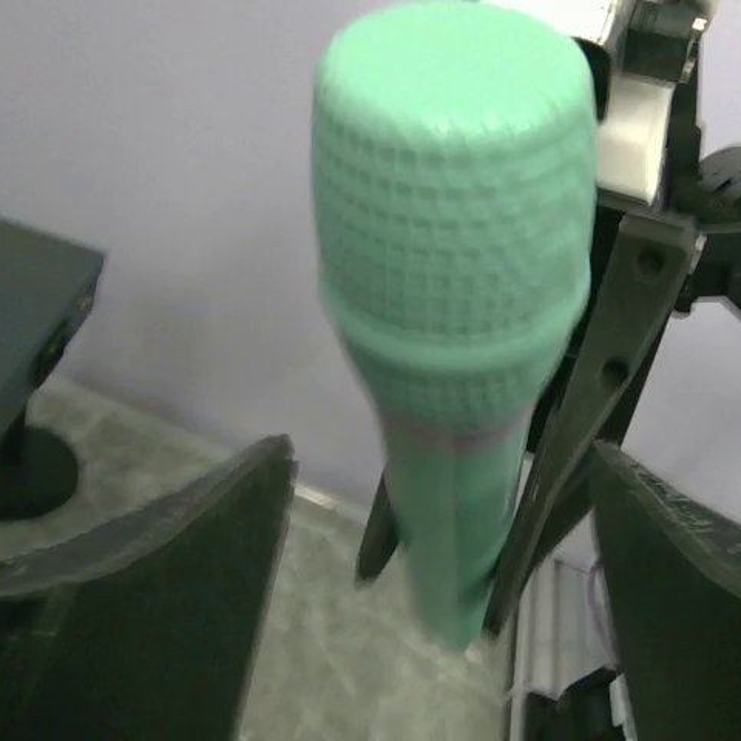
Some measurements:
The gripper needs to line up with the mint-green ribbed tube @ (474, 240); what side-to-side move does that take (metres)? Answer: right by 0.007 metres
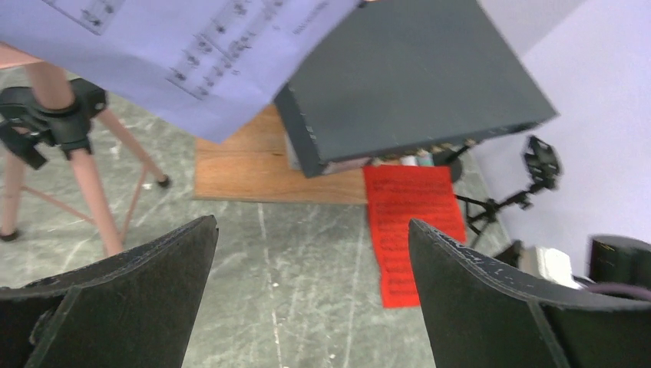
The gripper needs to line up with the white page @ (199, 57); what side-to-side move does that take (metres)? Answer: left by 0.050 metres
